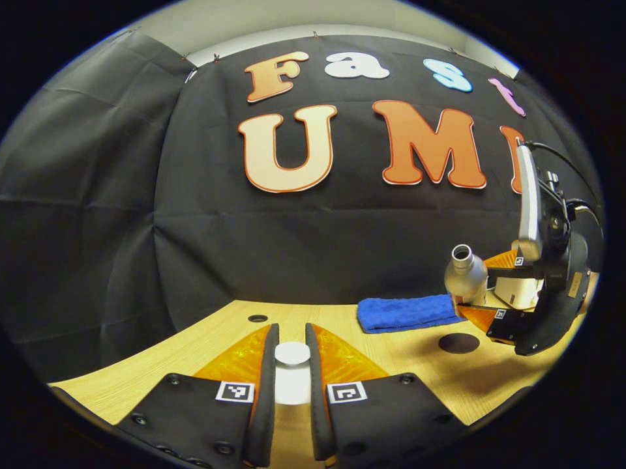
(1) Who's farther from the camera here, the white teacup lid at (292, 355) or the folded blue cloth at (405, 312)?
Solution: the folded blue cloth
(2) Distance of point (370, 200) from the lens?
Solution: roughly 0.551 metres
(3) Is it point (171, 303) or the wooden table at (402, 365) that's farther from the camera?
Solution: point (171, 303)
